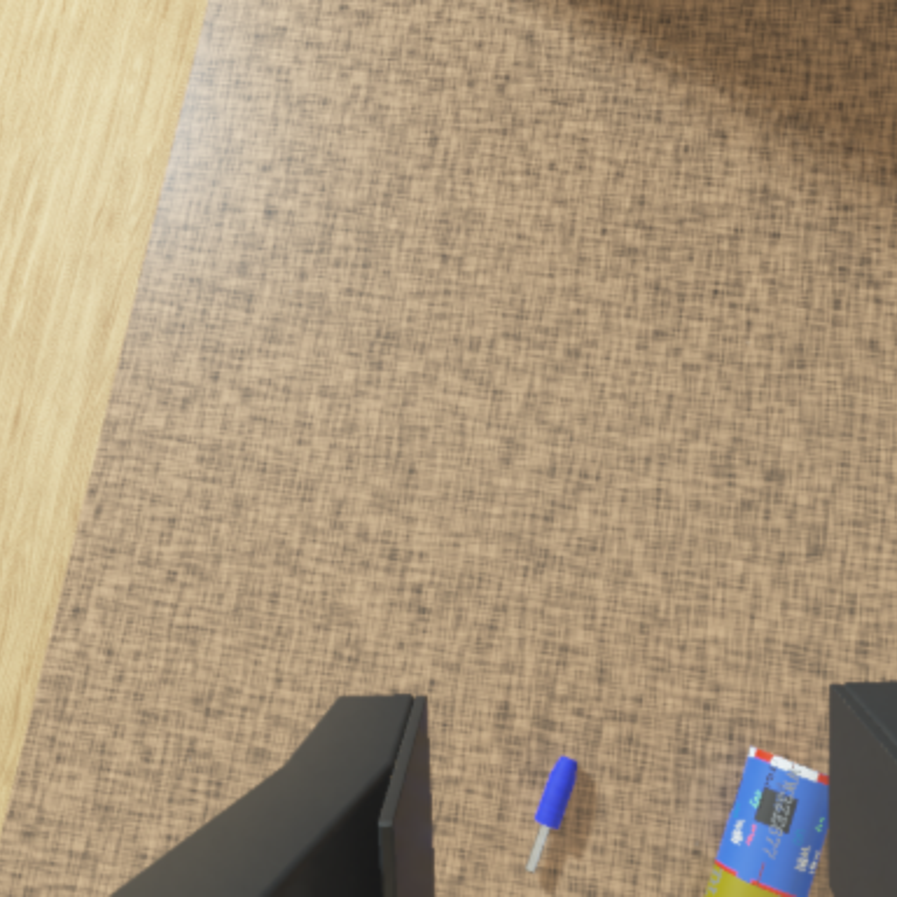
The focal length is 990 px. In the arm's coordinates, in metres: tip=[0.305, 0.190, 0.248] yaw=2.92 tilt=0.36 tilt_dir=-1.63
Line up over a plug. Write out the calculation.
Plug: at (552, 807)
Where the gripper would land: (606, 713)
Offset right in the image ≈ -0.021 m
Offset up in the image ≈ -0.032 m
Image right, in the arm's axes = (cos(yaw), sin(yaw)) = (cos(2.92), sin(2.92)) = (-0.976, 0.220)
Image up, in the arm's axes = (-sin(yaw), cos(yaw)) = (-0.220, -0.976)
Move = offset right × image right + offset up × image up = -0.021 × (-0.976, 0.220) + (-0.032) × (-0.220, -0.976) = (0.028, 0.027) m
Goal = tip + move = (0.305, 0.190) + (0.028, 0.027) = (0.333, 0.217) m
Length of the move = √(0.028² + 0.027²) = 0.039 m
Lined up before moving (within 0.02 m)? 0.039 ≥ 0.02, so no
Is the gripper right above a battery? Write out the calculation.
Battery: at (772, 830)
Where the gripper would land: (606, 713)
Offset right in the image ≈ 0.055 m
Offset up in the image ≈ -0.039 m
Image right, in the arm's axes = (cos(yaw), sin(yaw)) = (cos(2.92), sin(2.92)) = (-0.976, 0.220)
Image up, in the arm's axes = (-sin(yaw), cos(yaw)) = (-0.220, -0.976)
Move = offset right × image right + offset up × image up = 0.055 × (-0.976, 0.220) + (-0.039) × (-0.220, -0.976) = (-0.045, 0.050) m
Goal = tip + move = (0.305, 0.190) + (-0.045, 0.050) = (0.260, 0.240) m
Length of the move = √((-0.045)² + 0.050²) = 0.067 m
Lined up (within 0.02 m)? 0.067 ≥ 0.02, so no
